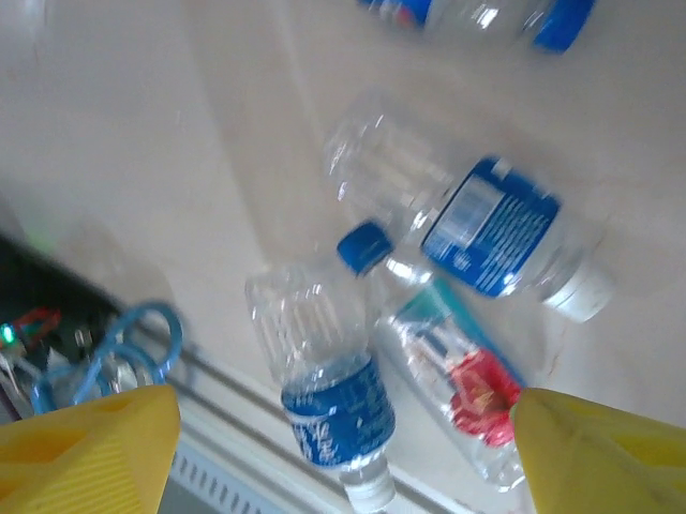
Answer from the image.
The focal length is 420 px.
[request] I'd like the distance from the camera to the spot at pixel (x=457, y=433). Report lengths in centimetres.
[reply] About 23.7 centimetres.
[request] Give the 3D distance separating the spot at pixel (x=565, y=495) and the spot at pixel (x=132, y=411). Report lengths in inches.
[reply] About 3.1 inches.
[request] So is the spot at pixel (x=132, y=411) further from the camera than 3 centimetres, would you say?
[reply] Yes.
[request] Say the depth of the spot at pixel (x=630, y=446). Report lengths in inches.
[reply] About 2.8 inches.
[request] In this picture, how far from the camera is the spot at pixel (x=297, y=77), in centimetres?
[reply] About 28.4 centimetres.
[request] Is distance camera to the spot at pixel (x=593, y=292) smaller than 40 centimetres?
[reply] Yes.
